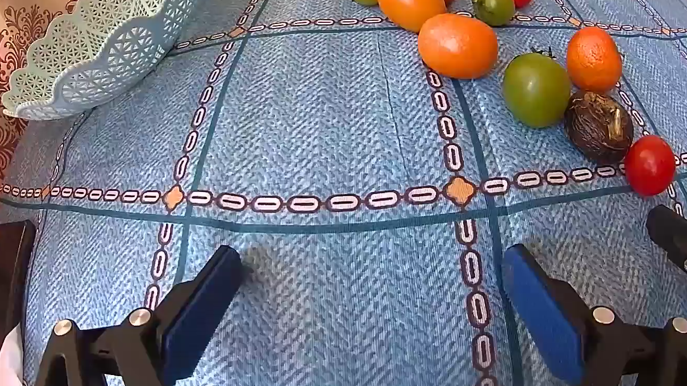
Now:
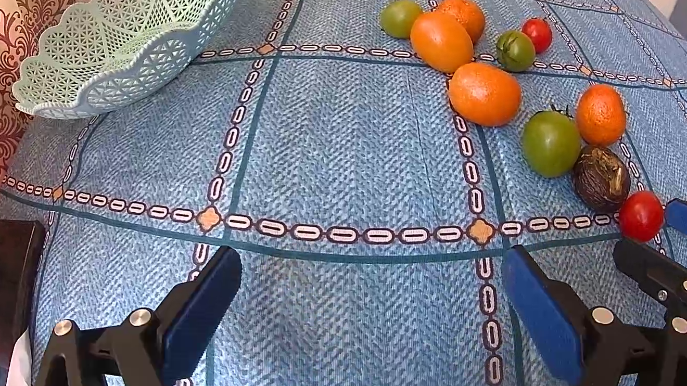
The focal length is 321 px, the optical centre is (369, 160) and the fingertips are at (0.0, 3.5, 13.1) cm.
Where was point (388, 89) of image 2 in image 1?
[357, 54]
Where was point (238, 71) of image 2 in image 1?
[209, 55]
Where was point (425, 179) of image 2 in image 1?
[395, 139]
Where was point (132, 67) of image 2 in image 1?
[99, 57]
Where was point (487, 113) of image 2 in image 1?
[461, 63]
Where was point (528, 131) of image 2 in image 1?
[507, 77]
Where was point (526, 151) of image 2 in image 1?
[508, 100]
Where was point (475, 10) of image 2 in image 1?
out of view
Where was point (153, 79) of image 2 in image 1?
[124, 69]
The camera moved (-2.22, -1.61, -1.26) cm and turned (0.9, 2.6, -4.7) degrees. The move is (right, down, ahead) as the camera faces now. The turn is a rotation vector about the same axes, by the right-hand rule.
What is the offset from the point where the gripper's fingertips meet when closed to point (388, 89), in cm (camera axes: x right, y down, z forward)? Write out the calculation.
Same point in image 1: (357, 54)
Lens distortion: small
With the camera's turn undone = (357, 54) rotated by (-0.9, -2.6, 4.7) degrees = (351, 58)
Parallax in x = 351 - 388 = -37 px
Pixels from centre = 351 - 369 = -18 px
Depth = (focal length * move right - pixels from centre * move ahead) / parallax = (321 * (-2.22) - (-18) * (-1.26)) / (-37) = (-712.62 - 22.68) / (-37) = -735.3 / (-37) = 19.9 cm
Right of the camera = (x - centre x) * depth / focal length = (388 - 369) * 19.9 / 321 = 1.2 cm
Down from the camera = (y - centre y) * depth / focal length = (89 - 160) * 19.9 / 321 = -4.4 cm
From the fingertips = (right, down, depth) - fingertips = (1.2, -4.4, 19.9) - (0.0, 3.5, 13.1) = (1.2, -7.9, 6.8) cm
Between the fingers? no
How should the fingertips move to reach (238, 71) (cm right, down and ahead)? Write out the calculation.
Same point in image 1: (209, 55)
Lens distortion: too large to triangulate
Estimated depth ~ 19.7 cm
Right of the camera ~ -8.7 cm
Down from the camera ~ -6.0 cm
From the fingertips = (right, down, depth) - fingertips = (-8.7, -6.0, 19.7) - (0.0, 3.5, 13.1) = (-8.7, -9.5, 6.6) cm
Between the fingers? no
